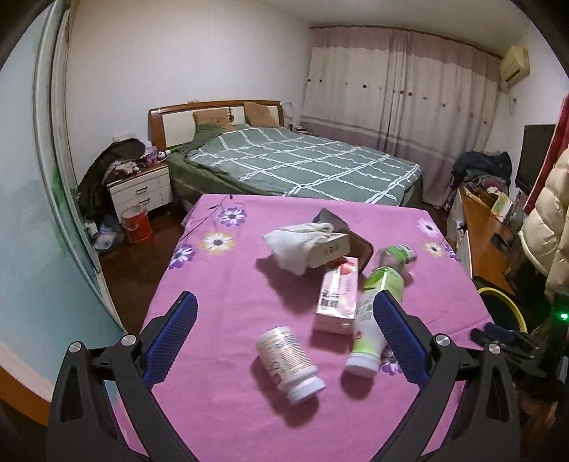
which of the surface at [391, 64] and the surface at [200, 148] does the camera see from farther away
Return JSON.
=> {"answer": "surface at [391, 64]"}
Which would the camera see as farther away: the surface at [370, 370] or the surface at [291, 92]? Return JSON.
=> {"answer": "surface at [291, 92]"}
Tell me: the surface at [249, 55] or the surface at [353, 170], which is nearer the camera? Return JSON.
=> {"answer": "surface at [353, 170]"}
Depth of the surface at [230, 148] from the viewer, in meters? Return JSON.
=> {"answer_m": 1.90}
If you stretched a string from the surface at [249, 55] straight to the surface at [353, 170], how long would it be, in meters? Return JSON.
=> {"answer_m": 2.16}
